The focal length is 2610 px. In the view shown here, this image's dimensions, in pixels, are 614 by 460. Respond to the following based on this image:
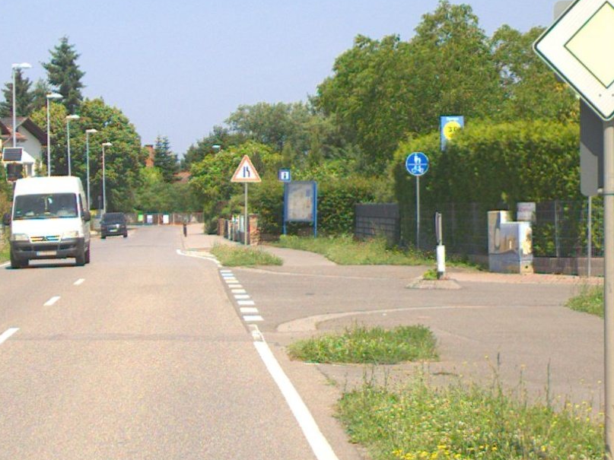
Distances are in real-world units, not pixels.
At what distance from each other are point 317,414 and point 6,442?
3.20 m

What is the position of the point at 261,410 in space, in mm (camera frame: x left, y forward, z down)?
(348, 19987, 1373)

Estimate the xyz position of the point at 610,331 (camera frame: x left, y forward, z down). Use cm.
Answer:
(-365, 3161, 122)

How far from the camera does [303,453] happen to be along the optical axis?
16485 millimetres

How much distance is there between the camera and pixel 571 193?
193ft

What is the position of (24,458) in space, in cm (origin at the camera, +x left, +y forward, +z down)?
(174, 1601, 140)

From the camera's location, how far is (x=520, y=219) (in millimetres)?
60596

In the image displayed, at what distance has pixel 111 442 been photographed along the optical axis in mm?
17150

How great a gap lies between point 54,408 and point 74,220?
164 ft

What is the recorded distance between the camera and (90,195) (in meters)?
71.4

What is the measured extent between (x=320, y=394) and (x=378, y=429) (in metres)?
4.05

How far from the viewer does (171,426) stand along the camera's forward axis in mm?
18490

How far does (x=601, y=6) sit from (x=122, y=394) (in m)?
8.17

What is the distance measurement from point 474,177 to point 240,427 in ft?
156

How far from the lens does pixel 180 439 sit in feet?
57.3

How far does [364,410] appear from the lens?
19.4m

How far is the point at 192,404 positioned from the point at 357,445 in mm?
3578

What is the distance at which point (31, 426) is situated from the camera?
1838 centimetres
